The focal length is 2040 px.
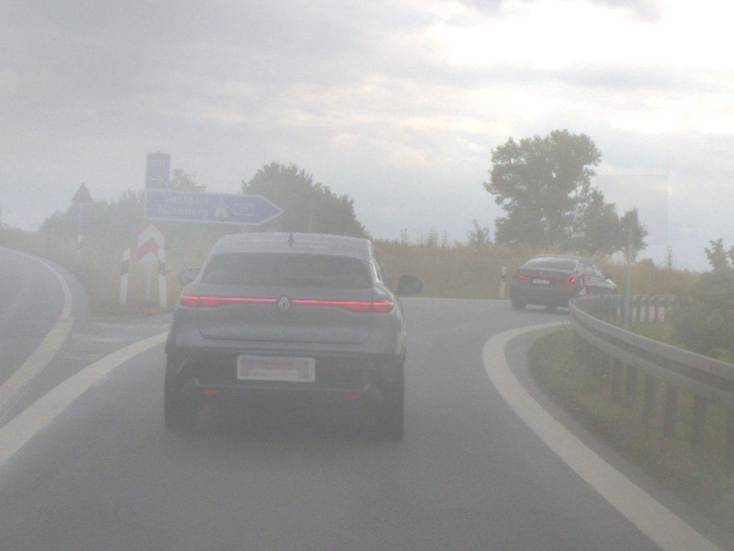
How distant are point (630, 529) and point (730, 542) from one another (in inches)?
21.4

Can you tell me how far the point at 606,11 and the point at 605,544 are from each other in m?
26.6

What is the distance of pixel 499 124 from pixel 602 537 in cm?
2638

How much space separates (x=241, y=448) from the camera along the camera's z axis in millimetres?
13725

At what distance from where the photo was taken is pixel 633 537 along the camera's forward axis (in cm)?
1046

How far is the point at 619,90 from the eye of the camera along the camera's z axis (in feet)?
119

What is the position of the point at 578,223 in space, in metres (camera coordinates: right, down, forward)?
(3.77, -0.92, 36.49)

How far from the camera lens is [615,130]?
36345mm

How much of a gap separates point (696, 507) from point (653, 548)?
1.60m

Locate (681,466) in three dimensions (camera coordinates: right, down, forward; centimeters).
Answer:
(219, 132, 1436)

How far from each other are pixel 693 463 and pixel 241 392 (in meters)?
3.21

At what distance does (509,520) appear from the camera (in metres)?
11.0

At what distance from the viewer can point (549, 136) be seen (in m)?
36.5

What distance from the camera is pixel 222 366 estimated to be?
544 inches

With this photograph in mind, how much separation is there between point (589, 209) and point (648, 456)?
2176 centimetres

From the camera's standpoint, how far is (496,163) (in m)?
36.6

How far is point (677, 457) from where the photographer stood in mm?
14988

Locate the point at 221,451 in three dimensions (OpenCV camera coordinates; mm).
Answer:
(-986, 1185, 13796)
